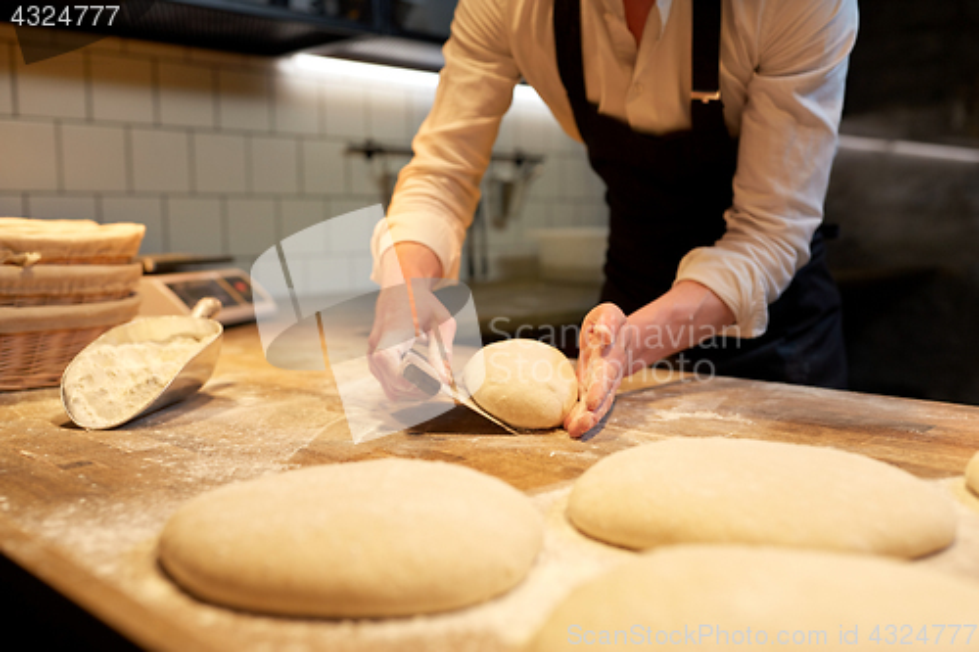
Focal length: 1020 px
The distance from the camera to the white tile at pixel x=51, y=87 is 2.20 metres.
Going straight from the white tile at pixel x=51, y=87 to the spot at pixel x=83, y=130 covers 0.11 metres.
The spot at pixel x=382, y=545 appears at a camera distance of 0.93 metres.
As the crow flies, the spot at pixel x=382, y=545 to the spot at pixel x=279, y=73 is 1.92 metres.
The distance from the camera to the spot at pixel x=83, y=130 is 2.26 metres.
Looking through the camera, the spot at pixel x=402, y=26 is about 2.41 metres away.
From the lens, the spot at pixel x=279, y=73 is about 2.60 metres away.
